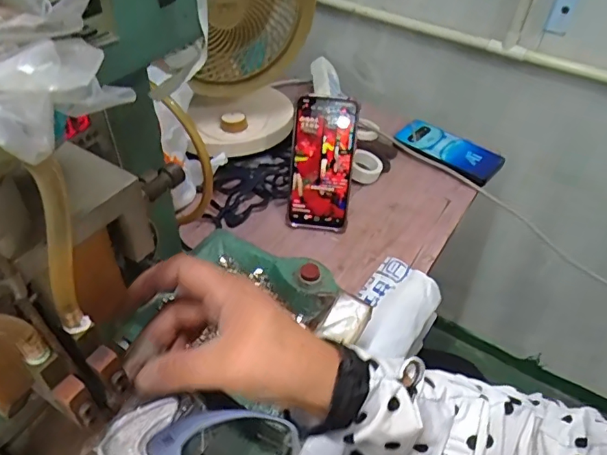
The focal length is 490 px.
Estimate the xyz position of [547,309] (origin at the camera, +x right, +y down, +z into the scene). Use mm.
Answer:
(584, 197, 1184)

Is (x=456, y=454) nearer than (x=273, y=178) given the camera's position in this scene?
Yes

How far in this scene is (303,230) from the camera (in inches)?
25.40

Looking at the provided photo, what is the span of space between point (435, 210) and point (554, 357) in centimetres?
84.4

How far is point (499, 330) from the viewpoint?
1.303m

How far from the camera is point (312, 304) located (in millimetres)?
484

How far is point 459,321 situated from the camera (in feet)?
4.471

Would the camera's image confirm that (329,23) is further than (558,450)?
Yes

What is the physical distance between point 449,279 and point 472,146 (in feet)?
1.832

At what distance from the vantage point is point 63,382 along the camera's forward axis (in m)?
0.210

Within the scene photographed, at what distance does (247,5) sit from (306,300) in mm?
359

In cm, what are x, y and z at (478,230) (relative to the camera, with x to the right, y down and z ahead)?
(37.8, 0.6, 106.5)

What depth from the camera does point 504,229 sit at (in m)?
1.027

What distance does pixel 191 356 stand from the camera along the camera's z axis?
10.53 inches

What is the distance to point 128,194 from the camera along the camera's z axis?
21.4 cm

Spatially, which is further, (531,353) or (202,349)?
(531,353)

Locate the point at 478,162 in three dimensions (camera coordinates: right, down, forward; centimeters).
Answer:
(26.3, -9.8, 74.4)

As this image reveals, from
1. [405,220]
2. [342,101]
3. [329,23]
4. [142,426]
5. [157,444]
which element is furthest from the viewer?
[329,23]

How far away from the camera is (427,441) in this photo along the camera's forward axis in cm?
30.8

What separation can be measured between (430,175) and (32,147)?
0.671 meters

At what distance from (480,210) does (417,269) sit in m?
0.464

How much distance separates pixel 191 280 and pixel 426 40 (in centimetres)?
86.2

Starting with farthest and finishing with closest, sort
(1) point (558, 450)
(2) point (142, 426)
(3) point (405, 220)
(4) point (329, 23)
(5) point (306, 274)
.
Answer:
(4) point (329, 23) → (3) point (405, 220) → (5) point (306, 274) → (1) point (558, 450) → (2) point (142, 426)
